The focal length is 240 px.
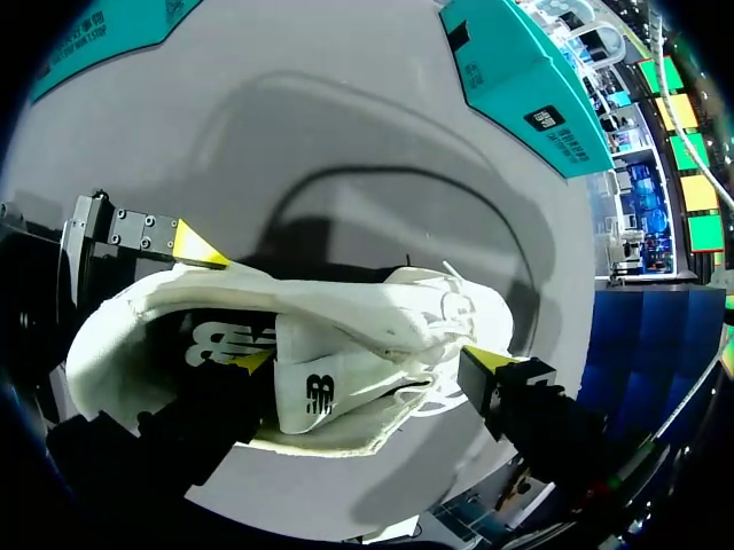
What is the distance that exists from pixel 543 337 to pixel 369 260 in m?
0.349

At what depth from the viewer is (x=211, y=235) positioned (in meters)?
0.144

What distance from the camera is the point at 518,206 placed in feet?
0.963

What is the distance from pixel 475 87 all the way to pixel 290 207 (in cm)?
28.9

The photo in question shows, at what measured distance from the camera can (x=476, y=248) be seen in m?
0.248

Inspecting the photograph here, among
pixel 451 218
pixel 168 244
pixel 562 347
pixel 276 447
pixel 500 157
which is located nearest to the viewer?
pixel 276 447

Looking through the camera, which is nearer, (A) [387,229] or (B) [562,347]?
(A) [387,229]

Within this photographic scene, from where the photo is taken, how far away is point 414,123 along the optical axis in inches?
8.67

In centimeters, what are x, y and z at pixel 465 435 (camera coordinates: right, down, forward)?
(12.7, 22.7, 24.5)

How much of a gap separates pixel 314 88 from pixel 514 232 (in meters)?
0.293

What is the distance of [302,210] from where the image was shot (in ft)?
0.567

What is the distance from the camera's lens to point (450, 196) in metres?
0.235

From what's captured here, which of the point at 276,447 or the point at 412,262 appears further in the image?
the point at 412,262

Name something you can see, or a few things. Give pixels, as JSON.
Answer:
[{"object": "tongue", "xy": [315, 384]}]

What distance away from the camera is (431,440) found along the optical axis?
0.726ft

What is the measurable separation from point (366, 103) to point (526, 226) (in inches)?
10.82

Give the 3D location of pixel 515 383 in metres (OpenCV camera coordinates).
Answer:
(0.047, 0.038, 0.061)

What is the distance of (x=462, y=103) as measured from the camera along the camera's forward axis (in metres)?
0.257
